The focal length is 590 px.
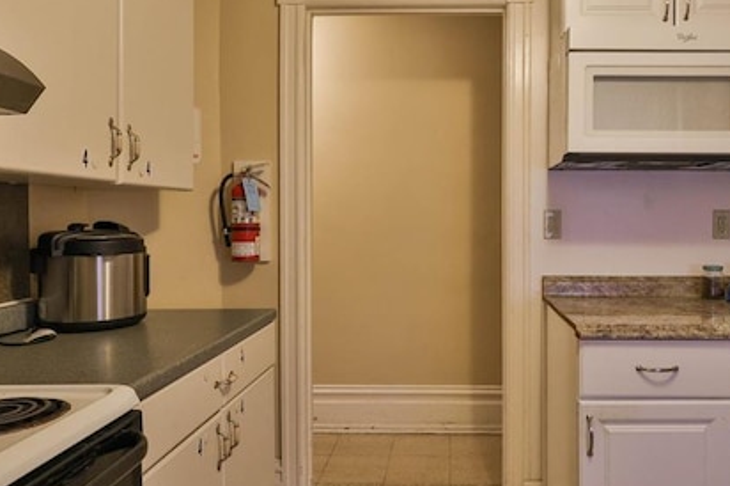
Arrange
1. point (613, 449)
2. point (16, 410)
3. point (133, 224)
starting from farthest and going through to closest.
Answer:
point (133, 224)
point (613, 449)
point (16, 410)

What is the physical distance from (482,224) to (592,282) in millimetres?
1104

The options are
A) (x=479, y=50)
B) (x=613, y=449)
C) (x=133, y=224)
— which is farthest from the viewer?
(x=479, y=50)

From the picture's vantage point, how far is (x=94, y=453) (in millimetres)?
1127

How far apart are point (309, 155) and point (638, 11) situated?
1374mm

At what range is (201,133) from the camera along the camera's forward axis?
2.48 metres

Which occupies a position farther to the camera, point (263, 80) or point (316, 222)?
point (316, 222)

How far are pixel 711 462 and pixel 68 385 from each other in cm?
169

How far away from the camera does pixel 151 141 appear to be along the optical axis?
1.86m

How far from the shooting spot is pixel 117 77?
169cm

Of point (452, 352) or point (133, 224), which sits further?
point (452, 352)

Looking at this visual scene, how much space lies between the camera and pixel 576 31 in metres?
1.88

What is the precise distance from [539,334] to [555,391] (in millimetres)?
290

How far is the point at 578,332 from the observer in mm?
1703

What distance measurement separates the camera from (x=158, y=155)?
191 centimetres

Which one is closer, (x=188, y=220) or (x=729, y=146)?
(x=729, y=146)

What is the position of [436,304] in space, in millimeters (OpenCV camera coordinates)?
(426, 354, 3419)

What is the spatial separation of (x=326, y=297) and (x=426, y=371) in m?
0.72

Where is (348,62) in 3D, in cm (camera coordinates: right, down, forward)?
(-9, -104, 342)

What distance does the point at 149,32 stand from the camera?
1836 millimetres

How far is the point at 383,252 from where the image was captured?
11.4 feet

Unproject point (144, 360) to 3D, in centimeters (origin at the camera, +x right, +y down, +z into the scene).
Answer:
(-51, 27, 148)

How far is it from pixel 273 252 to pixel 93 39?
1132mm
